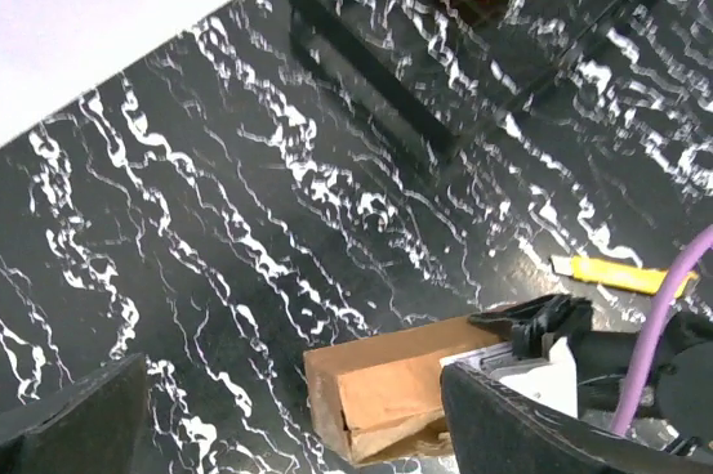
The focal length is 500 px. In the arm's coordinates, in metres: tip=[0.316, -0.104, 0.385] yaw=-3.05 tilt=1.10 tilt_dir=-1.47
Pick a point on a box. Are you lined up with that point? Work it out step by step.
Box: at (373, 385)
Where the gripper would land if lowered vertically: (307, 406)
Gap right in the picture ≈ 0.048 m
Gap up in the picture ≈ 0.011 m
Picture right, in the arm's axes = (cos(yaw), sin(yaw)) = (cos(-3.05), sin(-3.05)) = (-0.996, -0.091)
Picture up, in the arm's axes = (-sin(yaw), cos(yaw)) = (0.091, -0.996)
Move = gap right × picture right + gap up × picture up = 0.048 × (-0.996, -0.091) + 0.011 × (0.091, -0.996) = (-0.047, -0.015) m
Goal = tip + move = (0.316, -0.104) + (-0.047, -0.015) = (0.269, -0.119) m
Length of the move = √((-0.047)² + (-0.015)²) = 0.049 m
Lined up (within 0.02 m)? 0.049 ≥ 0.02, so no
